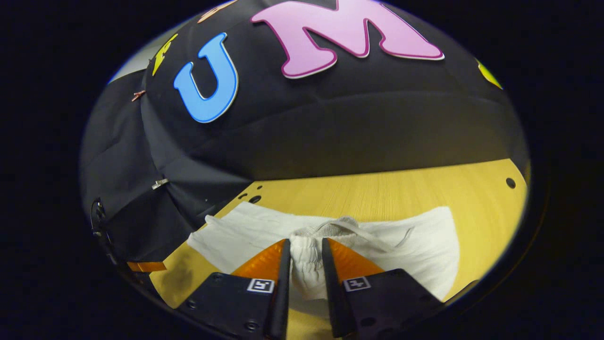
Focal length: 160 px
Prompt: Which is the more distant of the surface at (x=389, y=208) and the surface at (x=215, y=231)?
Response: the surface at (x=215, y=231)

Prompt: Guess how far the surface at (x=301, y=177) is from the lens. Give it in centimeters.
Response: 56.0 centimeters

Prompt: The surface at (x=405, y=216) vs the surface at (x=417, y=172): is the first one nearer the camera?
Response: yep

